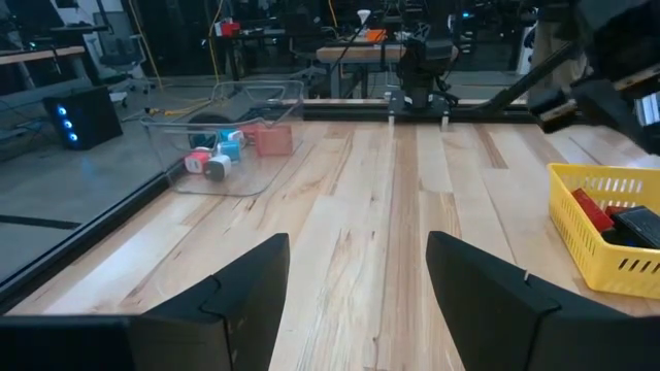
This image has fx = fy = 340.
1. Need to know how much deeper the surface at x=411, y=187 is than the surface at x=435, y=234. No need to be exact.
36 centimetres
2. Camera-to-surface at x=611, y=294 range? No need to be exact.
28 centimetres
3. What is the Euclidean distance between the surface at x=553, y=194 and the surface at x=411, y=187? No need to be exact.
16 centimetres
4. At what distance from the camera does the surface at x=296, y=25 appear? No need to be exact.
404 centimetres
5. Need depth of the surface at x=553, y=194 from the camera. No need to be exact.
36 centimetres
